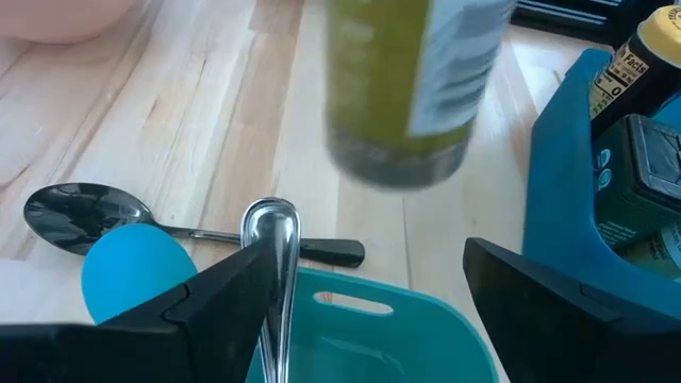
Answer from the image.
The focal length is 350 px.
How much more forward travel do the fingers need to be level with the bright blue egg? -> Around 1.3 centimeters
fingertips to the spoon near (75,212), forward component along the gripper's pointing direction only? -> Around 5.7 centimeters
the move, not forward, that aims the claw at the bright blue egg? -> Left: 8.6 centimeters, down: 1.2 centimeters
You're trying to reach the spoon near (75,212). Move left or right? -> Left
